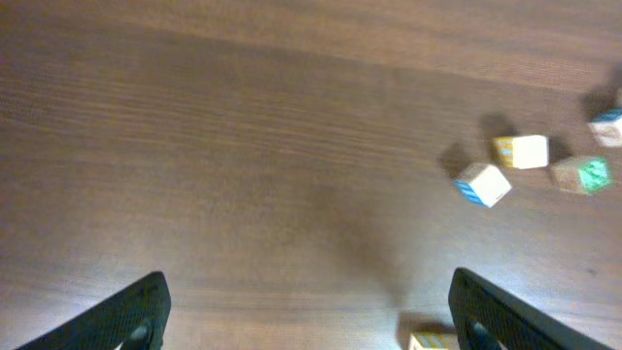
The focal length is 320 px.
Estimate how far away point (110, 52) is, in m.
0.293
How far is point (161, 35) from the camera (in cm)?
29.6
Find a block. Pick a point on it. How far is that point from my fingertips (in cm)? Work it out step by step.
Where the fingertips would meet: at (308, 287), depth ≈ 9.5 cm
Block: at (482, 184), depth ≈ 30.7 cm
Ahead = object depth - fingertip depth = 30.7 - 9.5 = 21.2 cm
Right of the fingertips ≈ 16.8 cm
Down from the fingertips ≈ -2.6 cm
Straight-line distance = sqrt(ahead^2 + right^2 + down^2) = sqrt(21.2^2 + 16.8^2 + (-2.6)^2) = 27.2 cm
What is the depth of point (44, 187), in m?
0.295
